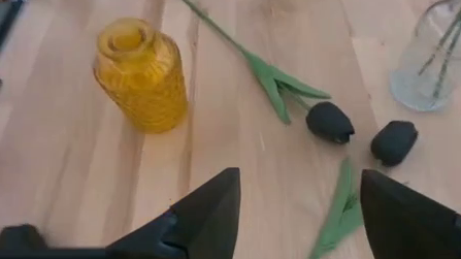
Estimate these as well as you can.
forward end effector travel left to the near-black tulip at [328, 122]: 7.3 inches
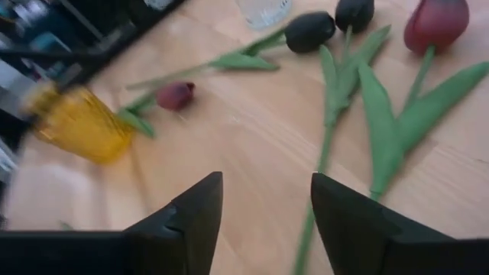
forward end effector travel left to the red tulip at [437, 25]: 3.3 inches
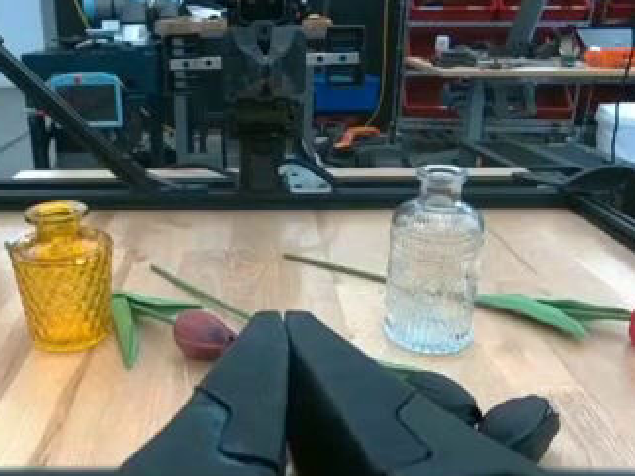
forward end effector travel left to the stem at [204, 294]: 15.1 inches
